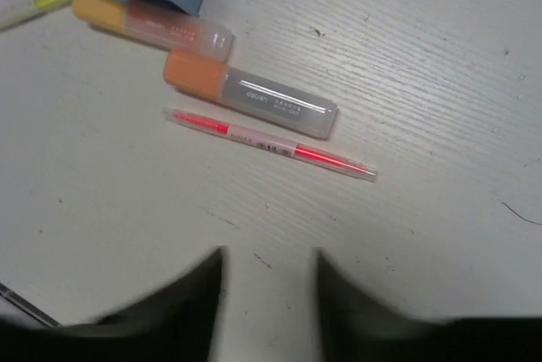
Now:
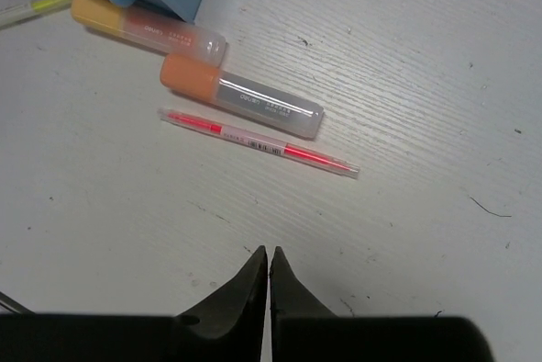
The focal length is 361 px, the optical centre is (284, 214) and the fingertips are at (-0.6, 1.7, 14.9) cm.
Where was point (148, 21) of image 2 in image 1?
[149, 16]
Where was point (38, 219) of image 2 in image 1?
[48, 222]
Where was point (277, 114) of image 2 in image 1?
[286, 112]
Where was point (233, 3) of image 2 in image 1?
out of view
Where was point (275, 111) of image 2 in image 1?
[285, 109]
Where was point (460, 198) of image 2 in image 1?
[492, 204]
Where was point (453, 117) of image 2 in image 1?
[484, 112]
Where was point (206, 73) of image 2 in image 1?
[211, 69]
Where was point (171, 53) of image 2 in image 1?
[175, 49]
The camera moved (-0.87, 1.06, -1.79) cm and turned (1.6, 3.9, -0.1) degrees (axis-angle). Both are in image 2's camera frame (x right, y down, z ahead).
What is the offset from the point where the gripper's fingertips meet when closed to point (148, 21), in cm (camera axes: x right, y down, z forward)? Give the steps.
Match in image 1: (149, 16)
Lens distortion: small
Without the rotation = (149, 16) rotated by (-1.6, -3.9, 0.1) degrees = (123, 23)
Shift in x = 123 − 148 = -25 px
Pixels from centre = 123 − 284 = -161 px
Depth = (focal length × move right − pixels from centre × move ahead) ÷ shift = (361 × (-0.87) − (-161) × (-1.79)) ÷ (-25) = (-314.07 − 288.19) ÷ (-25) = -602.26 ÷ (-25) = 24.1 cm
Right of the camera ≈ -9.3 cm
Down from the camera ≈ -13.0 cm
From the fingertips = (right, down, depth) − fingertips = (-9.3, -13.0, 24.1) − (-0.6, 1.7, 14.9) = (-8.7, -14.7, 9.2) cm
If I closed now, would that point be between the fingertips? no
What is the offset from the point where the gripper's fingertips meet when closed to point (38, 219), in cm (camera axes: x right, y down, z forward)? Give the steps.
Match in image 1: (48, 222)
Lens distortion: small
Without the rotation = (48, 222) rotated by (-1.6, -3.9, 0.1) degrees = (11, 232)
Shift in x = 11 − 38 = -27 px
Pixels from centre = 11 − 284 = -273 px
Depth = (focal length × move right − pixels from centre × move ahead) ÷ shift = (361 × (-0.87) − (-273) × (-1.79)) ÷ (-27) = (-314.07 − 488.67) ÷ (-27) = -802.74 ÷ (-27) = 29.7 cm
Right of the camera ≈ -20.5 cm
Down from the camera ≈ 0.4 cm
From the fingertips = (right, down, depth) − fingertips = (-20.5, 0.4, 29.7) − (-0.6, 1.7, 14.9) = (-19.9, -1.3, 14.8) cm
If I closed now, would that point be between the fingertips? no
